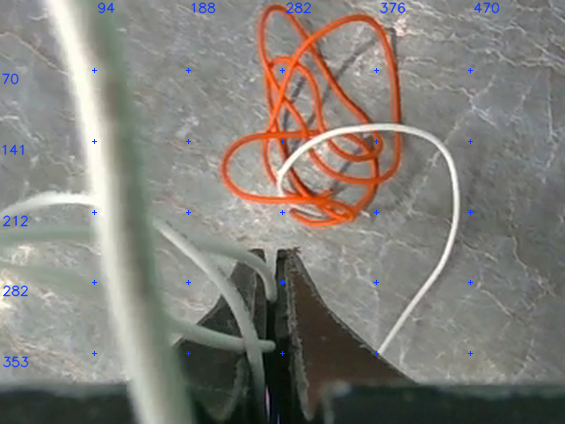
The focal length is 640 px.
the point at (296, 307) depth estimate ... 108 millimeters
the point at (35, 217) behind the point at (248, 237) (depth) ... 43 millimeters
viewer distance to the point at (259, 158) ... 222 millimeters
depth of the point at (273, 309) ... 110 millimeters
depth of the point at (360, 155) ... 206 millimeters
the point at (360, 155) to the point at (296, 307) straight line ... 106 millimeters
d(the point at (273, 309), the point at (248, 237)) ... 118 millimeters
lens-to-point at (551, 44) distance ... 179 millimeters
